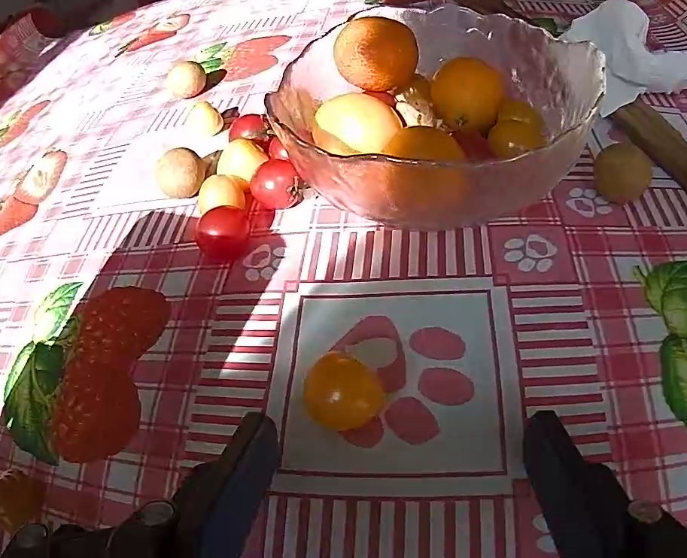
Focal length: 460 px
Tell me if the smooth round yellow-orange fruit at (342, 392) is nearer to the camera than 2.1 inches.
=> no
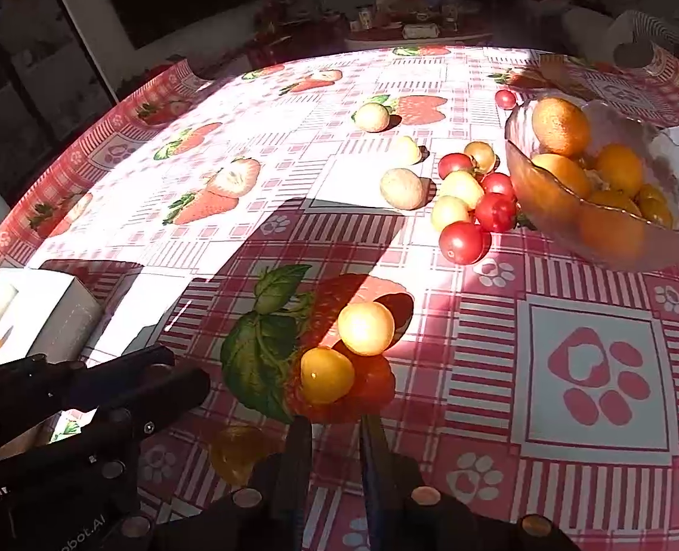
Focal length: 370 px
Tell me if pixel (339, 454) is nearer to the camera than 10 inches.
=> yes
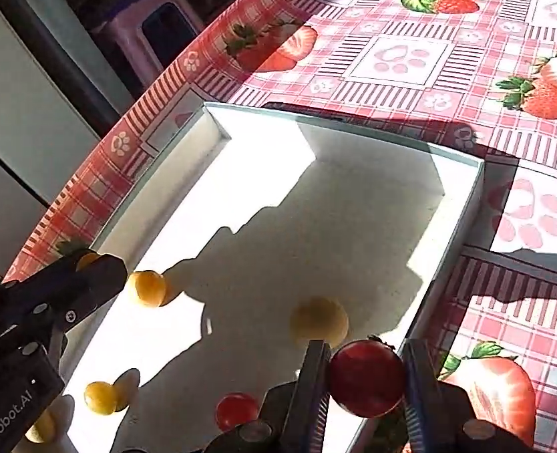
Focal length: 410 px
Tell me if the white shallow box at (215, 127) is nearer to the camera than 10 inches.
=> no
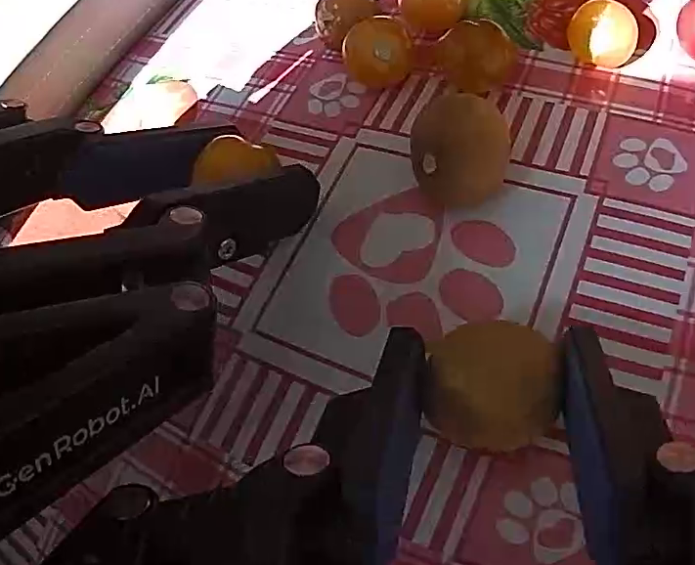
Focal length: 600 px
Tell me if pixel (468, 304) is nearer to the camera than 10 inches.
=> yes
